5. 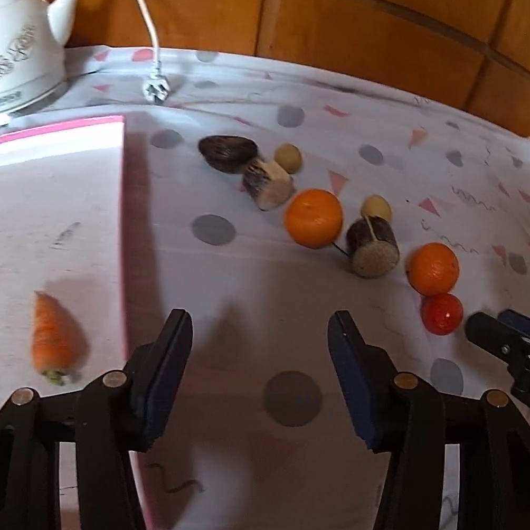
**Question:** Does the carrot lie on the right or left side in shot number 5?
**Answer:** left

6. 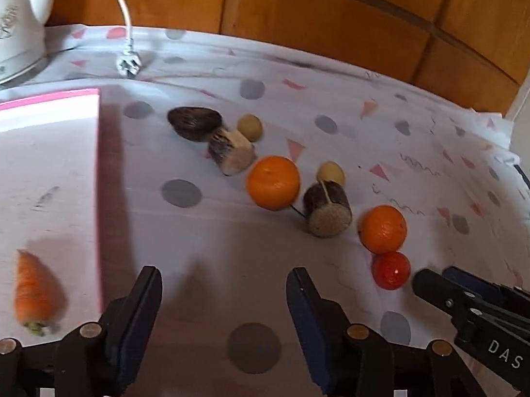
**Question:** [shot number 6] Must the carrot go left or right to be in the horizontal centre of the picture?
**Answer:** right

